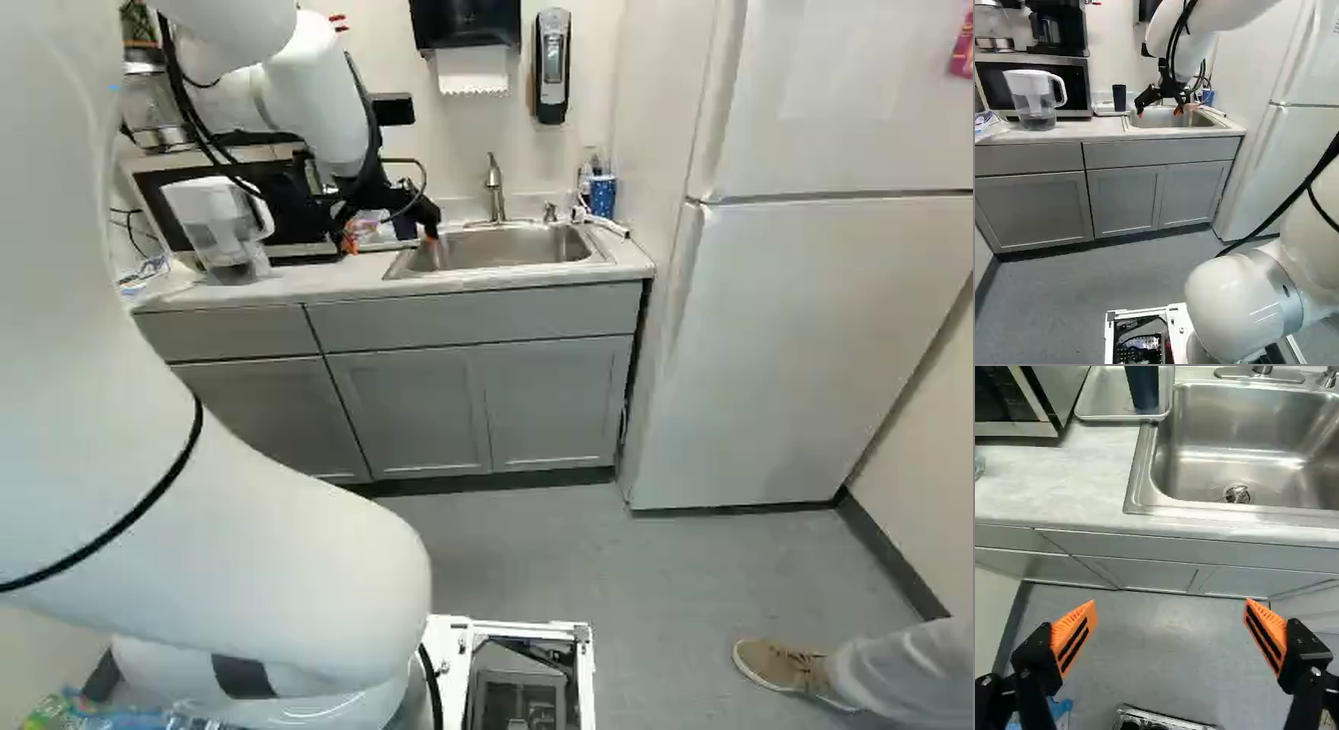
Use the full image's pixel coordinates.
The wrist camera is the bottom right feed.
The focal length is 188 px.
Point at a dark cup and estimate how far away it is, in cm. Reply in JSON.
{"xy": [1143, 383], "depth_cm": 42.8}
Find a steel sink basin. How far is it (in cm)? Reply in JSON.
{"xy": [1248, 435], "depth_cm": 63.4}
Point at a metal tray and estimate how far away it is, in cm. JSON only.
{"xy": [1094, 400], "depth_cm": 48.0}
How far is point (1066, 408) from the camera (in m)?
0.427
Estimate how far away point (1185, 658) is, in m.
1.058
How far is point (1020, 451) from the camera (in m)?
0.443
